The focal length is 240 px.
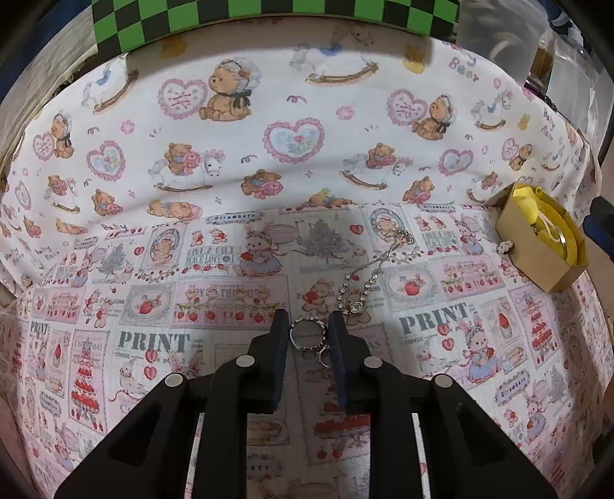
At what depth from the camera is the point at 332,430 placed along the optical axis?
94mm

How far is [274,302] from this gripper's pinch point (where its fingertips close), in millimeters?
20

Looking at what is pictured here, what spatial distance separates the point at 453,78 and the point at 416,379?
0.170 metres

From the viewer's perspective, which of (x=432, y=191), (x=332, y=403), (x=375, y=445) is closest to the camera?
(x=375, y=445)

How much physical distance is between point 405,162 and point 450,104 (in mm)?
58

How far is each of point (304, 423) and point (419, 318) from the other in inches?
3.59

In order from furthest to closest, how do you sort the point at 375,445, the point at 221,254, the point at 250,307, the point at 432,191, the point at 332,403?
the point at 432,191, the point at 221,254, the point at 250,307, the point at 332,403, the point at 375,445

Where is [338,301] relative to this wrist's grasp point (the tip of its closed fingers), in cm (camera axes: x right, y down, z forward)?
(2.0, -0.8, 0.8)

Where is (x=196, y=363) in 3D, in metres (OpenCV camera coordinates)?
(-0.060, 0.059, 0.109)

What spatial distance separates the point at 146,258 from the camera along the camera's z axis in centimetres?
15.3

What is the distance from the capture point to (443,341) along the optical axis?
121mm

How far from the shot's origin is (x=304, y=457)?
8.4 centimetres

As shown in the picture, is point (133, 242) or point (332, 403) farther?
point (133, 242)

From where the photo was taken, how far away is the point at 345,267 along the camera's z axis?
0.152 m

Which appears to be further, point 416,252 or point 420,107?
point 416,252

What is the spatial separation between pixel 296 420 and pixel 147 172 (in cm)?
17.5

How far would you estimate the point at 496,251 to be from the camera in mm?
167

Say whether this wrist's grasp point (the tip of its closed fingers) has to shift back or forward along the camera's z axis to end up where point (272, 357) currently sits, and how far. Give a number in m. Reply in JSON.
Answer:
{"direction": "back", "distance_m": 0.051}

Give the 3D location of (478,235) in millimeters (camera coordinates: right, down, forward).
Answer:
(162, -20, 177)

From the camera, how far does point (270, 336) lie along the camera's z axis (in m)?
0.092

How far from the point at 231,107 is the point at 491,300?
0.714 feet

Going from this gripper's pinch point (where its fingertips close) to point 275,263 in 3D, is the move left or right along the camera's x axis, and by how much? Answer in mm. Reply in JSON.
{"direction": "left", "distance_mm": 19}

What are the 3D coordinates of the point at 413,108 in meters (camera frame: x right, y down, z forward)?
(0.069, -0.094, 0.117)

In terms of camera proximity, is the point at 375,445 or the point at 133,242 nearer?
the point at 375,445

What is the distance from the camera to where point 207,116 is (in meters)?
0.108

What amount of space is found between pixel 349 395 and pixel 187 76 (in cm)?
15.9

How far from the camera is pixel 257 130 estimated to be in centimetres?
12.3
